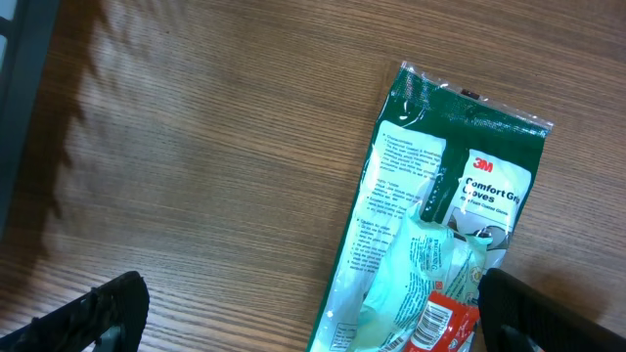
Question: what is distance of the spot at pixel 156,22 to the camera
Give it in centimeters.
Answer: 23.8 centimeters

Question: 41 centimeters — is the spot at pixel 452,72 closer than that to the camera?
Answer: Yes

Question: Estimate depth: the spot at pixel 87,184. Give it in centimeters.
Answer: 23.9 centimeters

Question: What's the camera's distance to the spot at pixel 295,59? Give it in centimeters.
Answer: 24.5 centimeters

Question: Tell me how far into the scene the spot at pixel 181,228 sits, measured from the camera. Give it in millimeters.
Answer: 244 millimeters

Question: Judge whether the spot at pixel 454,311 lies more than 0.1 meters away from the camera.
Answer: Yes

